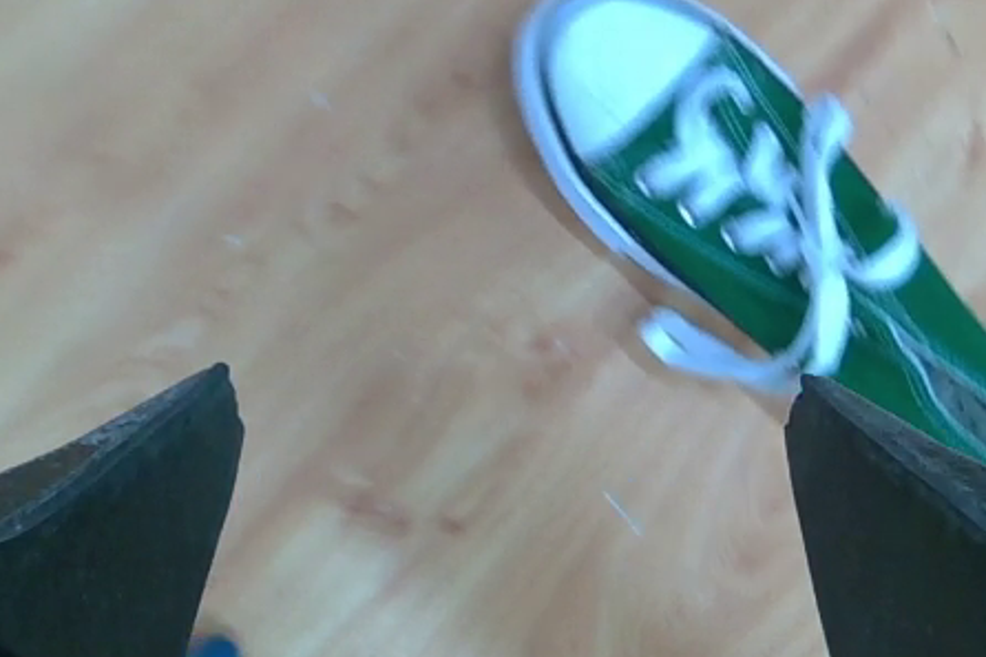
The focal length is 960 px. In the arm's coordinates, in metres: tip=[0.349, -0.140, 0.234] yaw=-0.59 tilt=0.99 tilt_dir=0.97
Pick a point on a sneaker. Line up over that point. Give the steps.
Sneaker: at (708, 180)
Going straight down, the gripper lands at: (499, 383)
Gap right in the picture: about 0.071 m
Gap up in the picture: about 0.072 m
Picture right, in the arm's axes = (cos(yaw), sin(yaw)) = (cos(-0.59), sin(-0.59)) = (0.831, -0.556)
Picture up, in the arm's axes = (-sin(yaw), cos(yaw)) = (0.556, 0.831)
Move = gap right * picture right + gap up * picture up = 0.071 * (0.831, -0.556) + 0.072 * (0.556, 0.831) = (0.099, 0.020) m
New position = tip + move = (0.349, -0.140) + (0.099, 0.020) = (0.448, -0.120) m
Distance to move = sqrt(0.099^2 + 0.020^2) = 0.101 m
Already lined up (within 0.02 m)? 0.101 >= 0.02, so no
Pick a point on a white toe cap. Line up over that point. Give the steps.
White toe cap: at (631, 43)
Going straight down, the gripper lands at: (499, 383)
Gap right in the picture: about 0.044 m
Gap up in the picture: about 0.122 m
Picture right, in the arm's axes = (cos(yaw), sin(yaw)) = (cos(-0.59), sin(-0.59)) = (0.831, -0.556)
Picture up, in the arm's axes = (-sin(yaw), cos(yaw)) = (0.556, 0.831)
Move = gap right * picture right + gap up * picture up = 0.044 * (0.831, -0.556) + 0.122 * (0.556, 0.831) = (0.104, 0.077) m
New position = tip + move = (0.349, -0.140) + (0.104, 0.077) = (0.453, -0.063) m
Distance to move = sqrt(0.104^2 + 0.077^2) = 0.129 m
Already lined up (within 0.02 m)? 0.129 >= 0.02, so no
